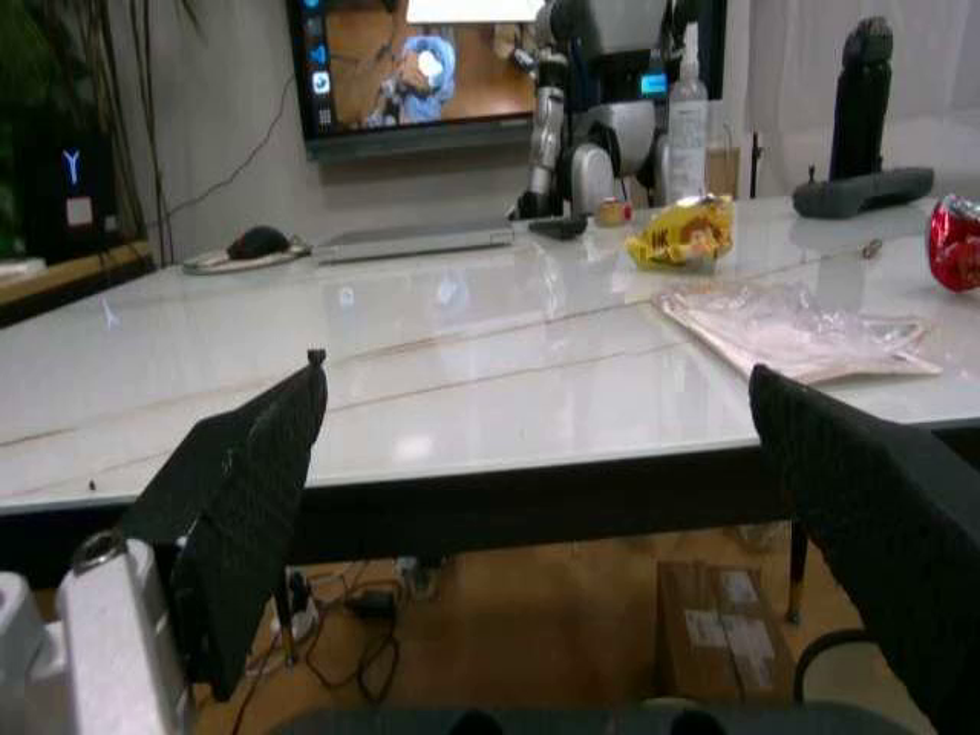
(1) Work out how long the yellow snack wrapper is. (in centimeters)
Solution: around 10.4 cm
(2) Which is farther away in this picture, the plastic pack at 770,325 or the yellow snack wrapper?
Solution: the yellow snack wrapper
